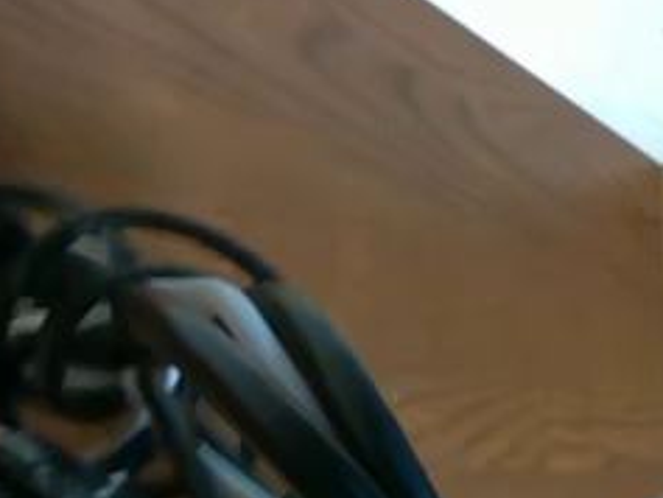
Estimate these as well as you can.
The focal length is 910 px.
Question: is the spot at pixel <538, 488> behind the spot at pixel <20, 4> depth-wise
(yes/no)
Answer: Yes.

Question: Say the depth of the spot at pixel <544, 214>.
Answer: The camera is 31.0 in from the spot at pixel <544, 214>.

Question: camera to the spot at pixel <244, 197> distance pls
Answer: 21.2 in from the camera.

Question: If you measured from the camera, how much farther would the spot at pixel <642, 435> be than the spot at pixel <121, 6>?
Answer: That's about 14.2 in.

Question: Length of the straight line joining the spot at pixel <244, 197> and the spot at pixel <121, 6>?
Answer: About 4.6 in.

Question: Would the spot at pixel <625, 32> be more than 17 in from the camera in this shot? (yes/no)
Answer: Yes.

